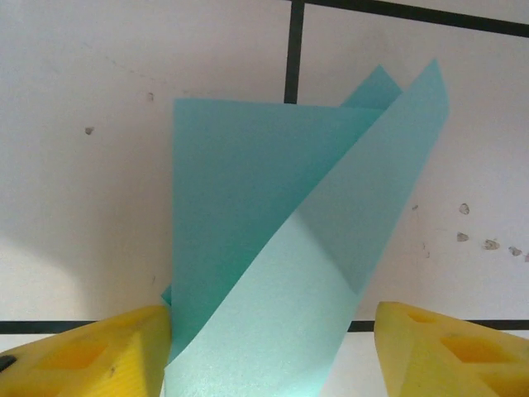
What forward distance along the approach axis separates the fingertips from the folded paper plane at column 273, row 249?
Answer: 0.011 meters
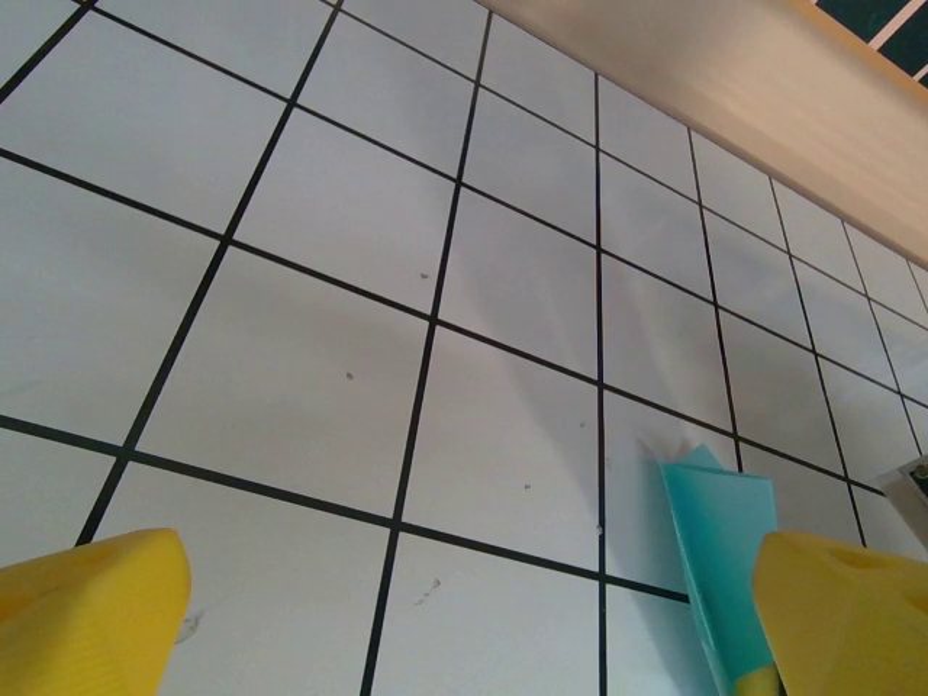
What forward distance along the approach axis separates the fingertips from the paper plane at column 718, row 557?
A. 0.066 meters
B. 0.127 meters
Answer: B.
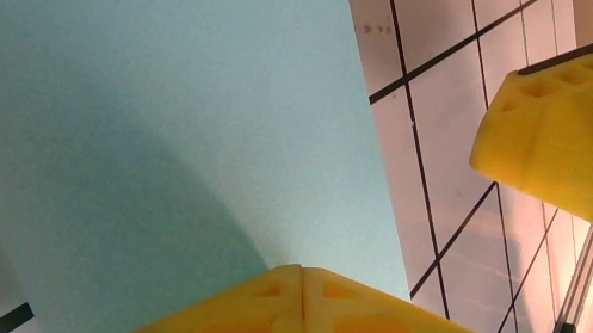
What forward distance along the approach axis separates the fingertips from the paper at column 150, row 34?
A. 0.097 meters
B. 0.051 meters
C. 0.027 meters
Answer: B.
